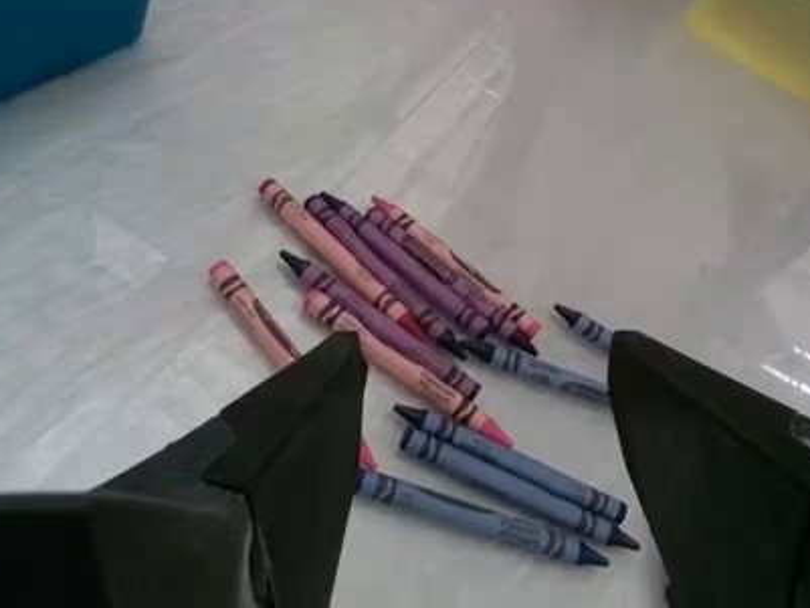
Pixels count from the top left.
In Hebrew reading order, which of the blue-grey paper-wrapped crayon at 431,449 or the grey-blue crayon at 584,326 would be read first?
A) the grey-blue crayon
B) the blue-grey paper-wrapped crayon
A) the grey-blue crayon
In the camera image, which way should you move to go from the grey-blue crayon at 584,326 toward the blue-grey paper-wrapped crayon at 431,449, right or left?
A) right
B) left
B) left
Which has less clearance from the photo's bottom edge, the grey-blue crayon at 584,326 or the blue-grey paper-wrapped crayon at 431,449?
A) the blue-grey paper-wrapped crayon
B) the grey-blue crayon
A) the blue-grey paper-wrapped crayon
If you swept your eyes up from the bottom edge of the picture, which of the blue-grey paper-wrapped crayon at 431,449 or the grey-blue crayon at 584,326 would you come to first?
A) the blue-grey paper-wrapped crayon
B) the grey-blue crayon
A) the blue-grey paper-wrapped crayon
